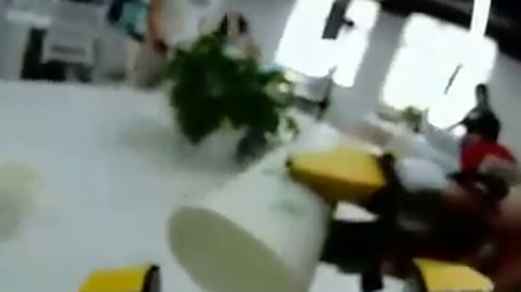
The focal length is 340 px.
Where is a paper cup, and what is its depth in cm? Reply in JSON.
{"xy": [248, 240], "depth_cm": 12.5}
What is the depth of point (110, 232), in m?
0.447
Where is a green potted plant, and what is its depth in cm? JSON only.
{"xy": [219, 89], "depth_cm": 74.4}
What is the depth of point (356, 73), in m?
5.173
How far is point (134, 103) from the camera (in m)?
1.107
